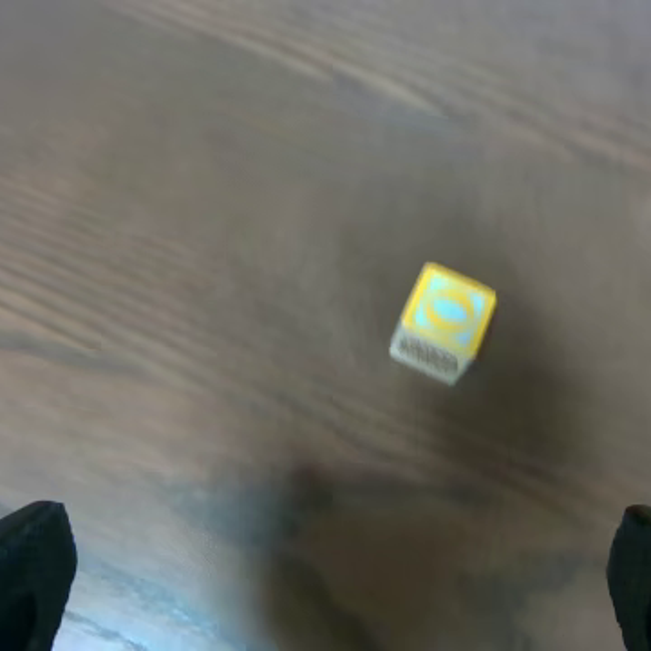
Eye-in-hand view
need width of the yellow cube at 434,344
Approximately 0.030 metres
